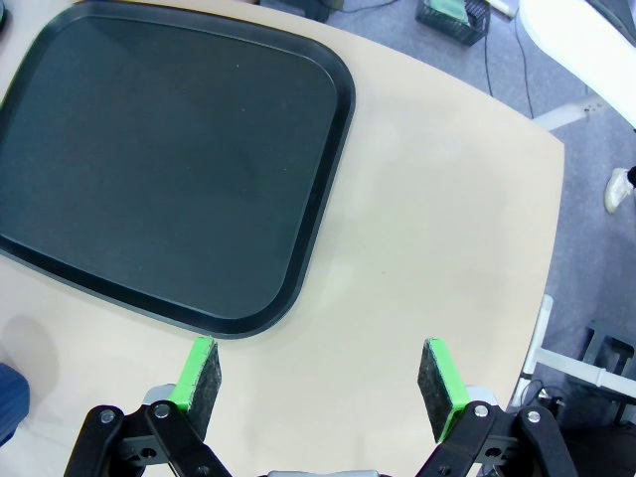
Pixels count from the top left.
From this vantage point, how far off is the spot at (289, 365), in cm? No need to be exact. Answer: 30 centimeters
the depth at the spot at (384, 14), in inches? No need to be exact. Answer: 49 inches
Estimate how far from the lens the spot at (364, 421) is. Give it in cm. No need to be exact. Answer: 31 centimeters
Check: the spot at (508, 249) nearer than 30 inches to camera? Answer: yep
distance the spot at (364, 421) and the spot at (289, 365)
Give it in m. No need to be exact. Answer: 0.09 meters
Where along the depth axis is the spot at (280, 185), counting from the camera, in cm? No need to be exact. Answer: 29 centimeters
